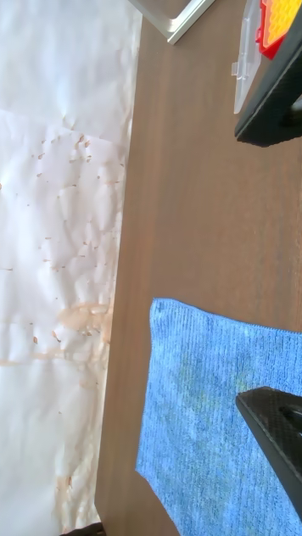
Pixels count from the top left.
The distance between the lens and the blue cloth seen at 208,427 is 33 centimetres.
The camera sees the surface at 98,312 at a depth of 61 centimetres.
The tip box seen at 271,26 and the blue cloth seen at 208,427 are 42 centimetres apart.
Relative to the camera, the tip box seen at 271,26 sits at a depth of 24 centimetres.
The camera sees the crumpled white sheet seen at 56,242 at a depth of 57 centimetres.
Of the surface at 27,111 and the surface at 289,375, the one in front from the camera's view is the surface at 289,375.
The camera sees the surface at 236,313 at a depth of 32 centimetres.
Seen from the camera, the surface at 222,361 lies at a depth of 32 centimetres.
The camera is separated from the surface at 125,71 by 63 centimetres.
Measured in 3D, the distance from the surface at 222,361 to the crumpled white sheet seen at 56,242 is 41 centimetres.
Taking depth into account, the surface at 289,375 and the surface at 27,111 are 62 centimetres apart.
